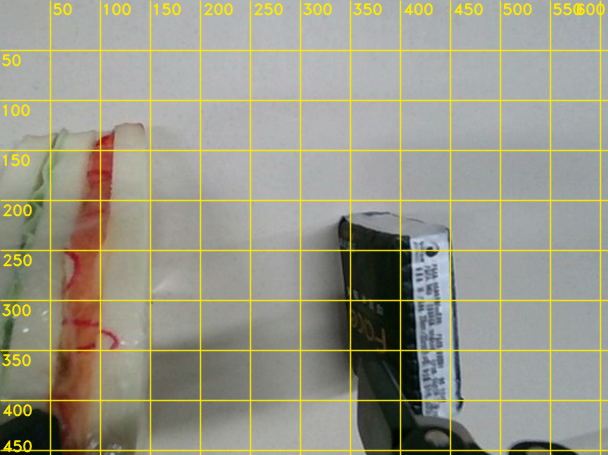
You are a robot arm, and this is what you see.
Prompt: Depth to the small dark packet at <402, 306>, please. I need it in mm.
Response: 193

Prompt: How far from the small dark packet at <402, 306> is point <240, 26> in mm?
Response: 128

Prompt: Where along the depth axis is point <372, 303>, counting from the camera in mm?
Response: 207

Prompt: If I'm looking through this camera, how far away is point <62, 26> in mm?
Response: 188

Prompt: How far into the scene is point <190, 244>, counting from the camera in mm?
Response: 215

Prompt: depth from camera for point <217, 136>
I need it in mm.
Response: 213

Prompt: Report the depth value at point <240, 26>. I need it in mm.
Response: 210

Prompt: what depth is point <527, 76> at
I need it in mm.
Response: 258

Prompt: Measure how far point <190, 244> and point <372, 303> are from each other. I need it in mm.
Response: 77

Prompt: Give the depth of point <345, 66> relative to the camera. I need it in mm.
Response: 227

